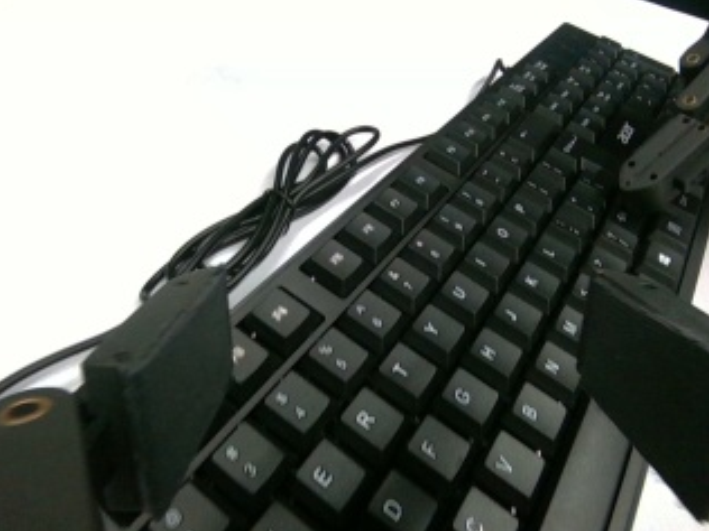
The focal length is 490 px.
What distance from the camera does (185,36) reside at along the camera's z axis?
0.299 m

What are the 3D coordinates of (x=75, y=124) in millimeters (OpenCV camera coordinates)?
(-131, -66, 230)

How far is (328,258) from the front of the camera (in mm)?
167

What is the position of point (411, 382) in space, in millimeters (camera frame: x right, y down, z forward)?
(17, 34, 143)

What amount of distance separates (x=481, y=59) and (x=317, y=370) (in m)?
0.269

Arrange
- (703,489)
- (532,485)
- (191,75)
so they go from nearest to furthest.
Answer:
(703,489) → (532,485) → (191,75)

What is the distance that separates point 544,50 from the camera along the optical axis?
308 millimetres

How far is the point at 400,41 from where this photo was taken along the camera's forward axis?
330mm

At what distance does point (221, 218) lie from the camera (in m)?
0.204

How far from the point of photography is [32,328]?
0.160 m

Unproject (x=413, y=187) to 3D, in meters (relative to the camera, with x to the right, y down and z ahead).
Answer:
(0.024, -0.032, 0.198)

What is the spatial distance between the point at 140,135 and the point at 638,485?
0.241m

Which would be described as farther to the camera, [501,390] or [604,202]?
[604,202]

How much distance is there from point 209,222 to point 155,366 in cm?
14.3

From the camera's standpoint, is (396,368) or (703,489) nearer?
(703,489)

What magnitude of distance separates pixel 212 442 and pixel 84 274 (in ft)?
0.292

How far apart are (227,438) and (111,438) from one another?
2.63 inches

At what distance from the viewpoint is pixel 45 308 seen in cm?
16.6

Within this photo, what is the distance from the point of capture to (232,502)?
0.120 meters

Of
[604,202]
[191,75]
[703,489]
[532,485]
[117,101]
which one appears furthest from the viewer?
[191,75]

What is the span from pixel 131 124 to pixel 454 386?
0.195m

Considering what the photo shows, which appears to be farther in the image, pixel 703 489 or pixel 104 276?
pixel 104 276

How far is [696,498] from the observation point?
2.66 inches
